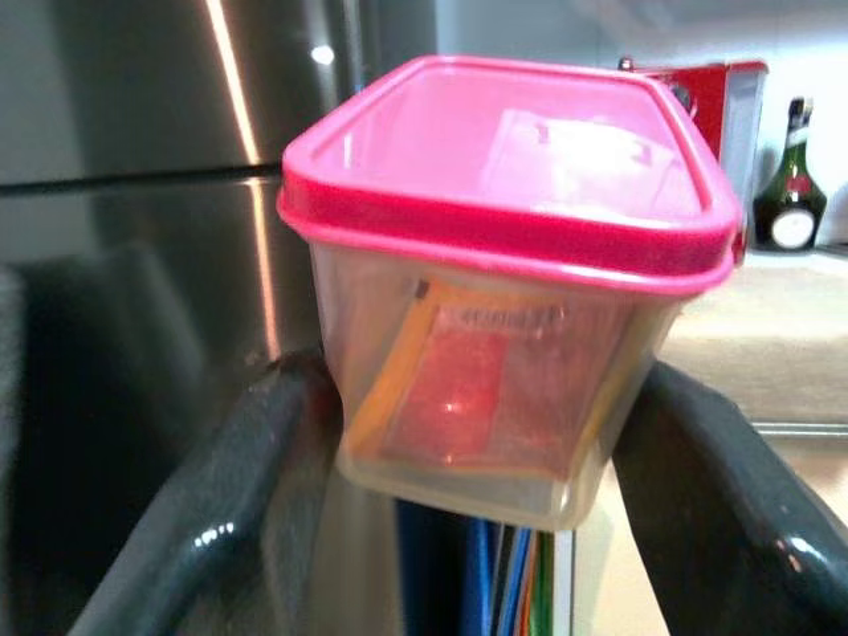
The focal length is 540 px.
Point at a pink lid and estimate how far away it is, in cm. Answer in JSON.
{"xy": [425, 188], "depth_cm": 6.7}
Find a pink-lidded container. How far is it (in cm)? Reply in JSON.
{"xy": [513, 224], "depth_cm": 6.4}
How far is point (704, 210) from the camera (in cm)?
6.6
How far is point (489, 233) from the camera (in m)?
0.07
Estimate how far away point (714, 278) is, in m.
0.06
